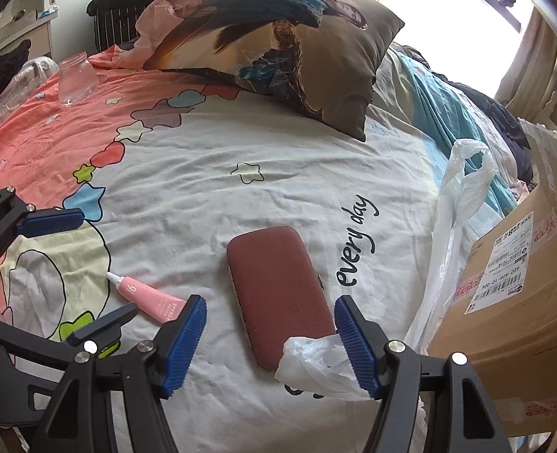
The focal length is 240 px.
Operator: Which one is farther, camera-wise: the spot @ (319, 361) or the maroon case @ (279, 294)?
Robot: The maroon case.
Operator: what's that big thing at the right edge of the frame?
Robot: It's a brown cardboard box with a white label on it.
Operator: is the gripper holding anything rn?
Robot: No, there's nothing between its open fingers.
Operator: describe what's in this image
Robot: Black gripper fingers reach over a printed white sheet with a maroon rounded case, a small pink tube-like item, crumpled white plastic and a cardboard box on it, with a patterned cushion behind.
